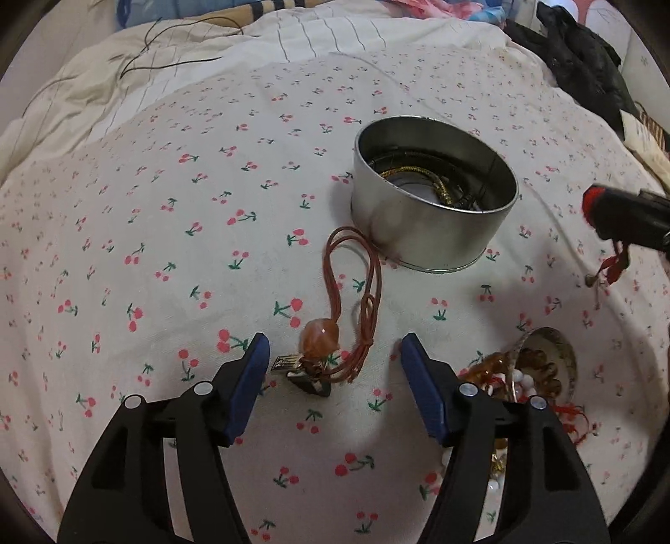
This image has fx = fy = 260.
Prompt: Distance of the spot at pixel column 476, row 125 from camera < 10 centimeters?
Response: No.

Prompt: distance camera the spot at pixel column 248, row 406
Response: 8.0 centimeters.

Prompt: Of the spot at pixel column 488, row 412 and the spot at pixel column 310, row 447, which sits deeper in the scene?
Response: The spot at pixel column 310, row 447.

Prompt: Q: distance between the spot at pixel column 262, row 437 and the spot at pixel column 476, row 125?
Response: 32.0 centimeters.

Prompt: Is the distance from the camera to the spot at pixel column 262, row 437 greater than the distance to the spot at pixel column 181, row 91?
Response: No.

